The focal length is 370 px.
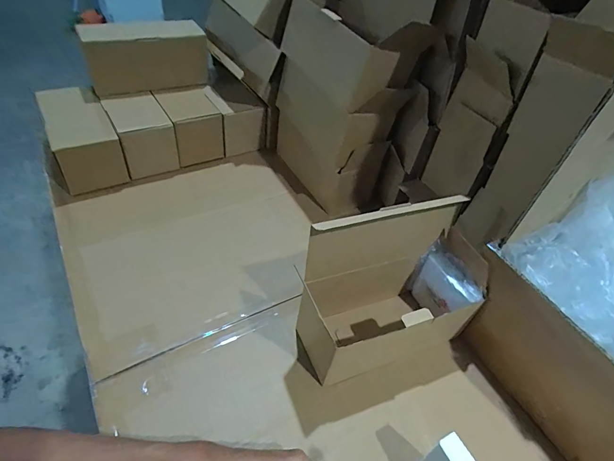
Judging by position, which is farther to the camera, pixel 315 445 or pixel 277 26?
pixel 277 26

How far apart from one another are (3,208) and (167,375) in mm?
1565

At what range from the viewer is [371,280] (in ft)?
1.663

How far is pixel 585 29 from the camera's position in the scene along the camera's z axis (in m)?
0.381

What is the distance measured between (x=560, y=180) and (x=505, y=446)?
0.310 m

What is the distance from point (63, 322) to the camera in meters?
1.204

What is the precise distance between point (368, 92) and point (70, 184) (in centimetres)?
49.7

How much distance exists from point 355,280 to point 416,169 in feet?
0.813

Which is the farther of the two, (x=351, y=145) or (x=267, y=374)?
(x=351, y=145)

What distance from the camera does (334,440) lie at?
0.417 m

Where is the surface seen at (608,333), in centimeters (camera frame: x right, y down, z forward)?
(30.0, 10.2, 37.3)

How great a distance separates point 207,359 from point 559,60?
529 millimetres

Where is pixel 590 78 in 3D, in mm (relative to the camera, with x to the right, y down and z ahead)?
(308, -166, 408)

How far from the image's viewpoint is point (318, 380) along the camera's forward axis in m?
0.458

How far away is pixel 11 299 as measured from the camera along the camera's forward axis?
1.269m

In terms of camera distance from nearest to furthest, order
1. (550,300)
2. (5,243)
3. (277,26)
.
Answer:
(550,300), (277,26), (5,243)

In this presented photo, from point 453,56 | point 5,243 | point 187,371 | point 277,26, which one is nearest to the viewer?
point 187,371

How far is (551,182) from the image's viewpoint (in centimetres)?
38.7

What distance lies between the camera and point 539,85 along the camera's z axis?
1.402 ft

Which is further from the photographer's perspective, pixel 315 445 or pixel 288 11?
pixel 288 11

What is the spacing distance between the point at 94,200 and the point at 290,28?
1.433 feet

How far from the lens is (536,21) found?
39.8 centimetres

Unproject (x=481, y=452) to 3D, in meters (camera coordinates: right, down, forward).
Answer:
(0.200, 0.255, 0.430)
